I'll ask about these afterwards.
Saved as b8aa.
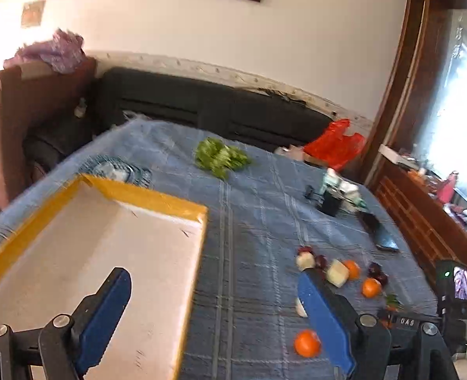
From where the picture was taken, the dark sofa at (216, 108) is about 5.0 feet away.
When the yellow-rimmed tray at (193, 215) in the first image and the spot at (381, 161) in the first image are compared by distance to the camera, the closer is the yellow-rimmed tray at (193, 215) in the first image.
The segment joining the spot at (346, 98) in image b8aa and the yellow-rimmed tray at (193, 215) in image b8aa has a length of 6.0 feet.
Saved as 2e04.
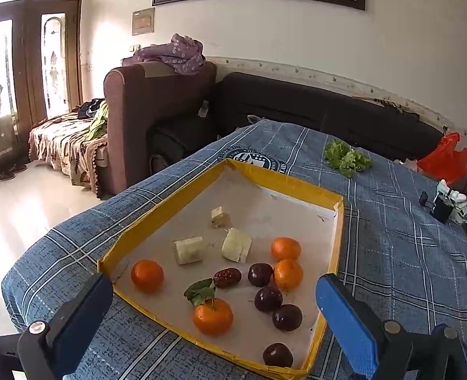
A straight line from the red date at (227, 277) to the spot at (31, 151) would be 9.0 feet long.
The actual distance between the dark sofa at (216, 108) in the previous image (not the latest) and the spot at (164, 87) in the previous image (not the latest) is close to 1.3 feet.
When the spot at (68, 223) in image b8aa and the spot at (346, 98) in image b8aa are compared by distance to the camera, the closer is the spot at (68, 223) in image b8aa.
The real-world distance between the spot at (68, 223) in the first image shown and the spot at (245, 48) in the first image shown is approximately 5.5 feet.
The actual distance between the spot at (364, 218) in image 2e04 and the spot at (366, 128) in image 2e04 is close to 4.2 feet.
